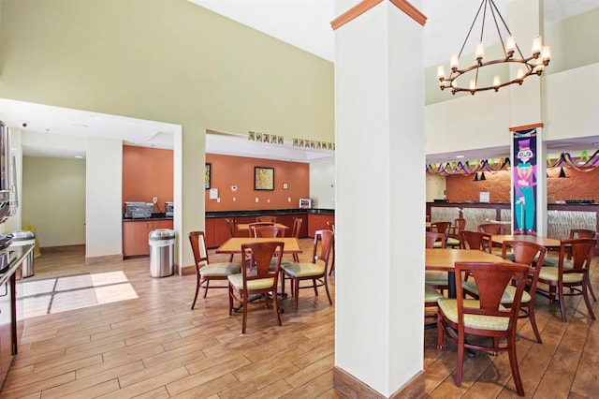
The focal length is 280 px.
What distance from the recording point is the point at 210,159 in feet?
25.7

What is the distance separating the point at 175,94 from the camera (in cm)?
464

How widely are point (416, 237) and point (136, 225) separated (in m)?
6.09

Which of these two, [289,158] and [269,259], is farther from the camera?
[289,158]

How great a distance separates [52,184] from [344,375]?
28.4 feet

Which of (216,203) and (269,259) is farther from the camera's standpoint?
(216,203)

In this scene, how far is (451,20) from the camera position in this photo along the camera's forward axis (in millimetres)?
5367

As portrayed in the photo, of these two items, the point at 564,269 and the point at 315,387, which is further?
the point at 564,269

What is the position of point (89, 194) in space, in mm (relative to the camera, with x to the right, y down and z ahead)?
(-4297, -105, 5629)

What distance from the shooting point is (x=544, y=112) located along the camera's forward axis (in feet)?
17.2

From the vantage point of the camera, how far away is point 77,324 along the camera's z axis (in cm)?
299

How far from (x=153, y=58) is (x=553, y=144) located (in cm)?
769

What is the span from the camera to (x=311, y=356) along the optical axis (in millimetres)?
2355

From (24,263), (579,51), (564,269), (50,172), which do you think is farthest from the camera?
(50,172)

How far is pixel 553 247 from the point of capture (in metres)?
3.51

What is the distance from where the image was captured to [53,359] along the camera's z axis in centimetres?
235

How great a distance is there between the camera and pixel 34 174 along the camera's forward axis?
6914 millimetres

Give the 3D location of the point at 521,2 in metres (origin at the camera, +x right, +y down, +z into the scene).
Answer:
(4.21, -3.73, 5.21)

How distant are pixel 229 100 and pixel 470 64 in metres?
6.24

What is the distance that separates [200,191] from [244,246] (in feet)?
8.77

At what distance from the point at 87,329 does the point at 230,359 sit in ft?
5.71

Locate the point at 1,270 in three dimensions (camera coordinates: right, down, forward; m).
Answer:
(-2.04, 0.48, 1.88)

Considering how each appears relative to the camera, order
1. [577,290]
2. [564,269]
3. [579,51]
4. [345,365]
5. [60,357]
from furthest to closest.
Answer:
[579,51] → [577,290] → [564,269] → [60,357] → [345,365]
